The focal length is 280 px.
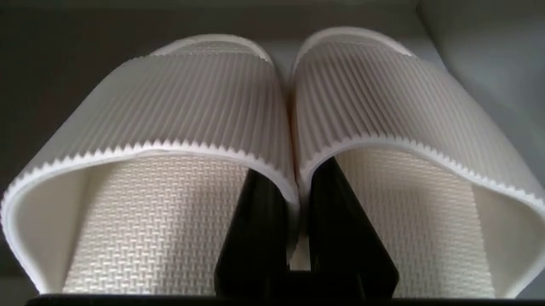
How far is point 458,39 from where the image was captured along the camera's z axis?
0.248 m

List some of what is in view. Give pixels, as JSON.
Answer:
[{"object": "white slippers", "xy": [196, 102]}]

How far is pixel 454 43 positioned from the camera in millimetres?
253

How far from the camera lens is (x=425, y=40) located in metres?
0.249
